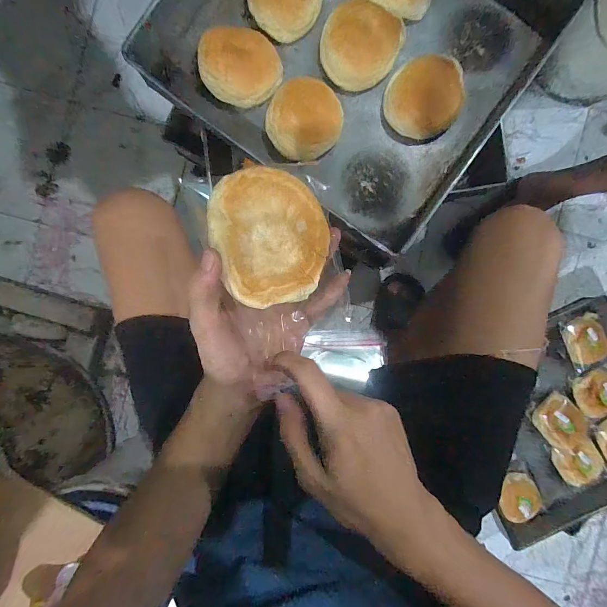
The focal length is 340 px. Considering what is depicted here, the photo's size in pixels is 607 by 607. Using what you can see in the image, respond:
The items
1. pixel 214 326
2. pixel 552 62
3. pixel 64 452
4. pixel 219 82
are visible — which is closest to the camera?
pixel 214 326

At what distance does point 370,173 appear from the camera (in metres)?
0.457

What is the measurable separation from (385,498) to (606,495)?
0.802 meters

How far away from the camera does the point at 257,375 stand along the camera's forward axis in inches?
10.34

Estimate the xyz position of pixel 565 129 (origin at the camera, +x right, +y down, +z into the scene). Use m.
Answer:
(0.600, -0.397, 0.780)

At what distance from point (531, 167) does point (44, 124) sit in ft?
3.656

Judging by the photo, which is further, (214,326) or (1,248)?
(1,248)

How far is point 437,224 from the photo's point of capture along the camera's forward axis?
0.793 meters

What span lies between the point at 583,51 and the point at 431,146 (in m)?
0.519

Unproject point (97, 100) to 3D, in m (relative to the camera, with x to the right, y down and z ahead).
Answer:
(-0.474, -0.467, 0.786)

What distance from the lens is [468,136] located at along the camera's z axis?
455 mm

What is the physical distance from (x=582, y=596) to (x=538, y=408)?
471 mm

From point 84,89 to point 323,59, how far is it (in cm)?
65.6

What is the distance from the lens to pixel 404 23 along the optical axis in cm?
44.4

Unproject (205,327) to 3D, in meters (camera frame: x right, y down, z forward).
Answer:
(-0.068, 0.016, 0.235)

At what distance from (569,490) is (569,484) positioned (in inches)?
0.47

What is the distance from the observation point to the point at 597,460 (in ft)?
2.313

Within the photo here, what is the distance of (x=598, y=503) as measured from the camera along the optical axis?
713mm

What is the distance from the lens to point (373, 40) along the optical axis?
40.4cm

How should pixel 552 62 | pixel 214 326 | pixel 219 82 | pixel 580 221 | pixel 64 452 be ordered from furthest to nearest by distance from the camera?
1. pixel 580 221
2. pixel 552 62
3. pixel 64 452
4. pixel 219 82
5. pixel 214 326

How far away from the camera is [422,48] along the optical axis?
0.453m

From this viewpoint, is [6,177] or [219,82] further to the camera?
[6,177]

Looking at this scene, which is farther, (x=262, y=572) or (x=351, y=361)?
(x=351, y=361)
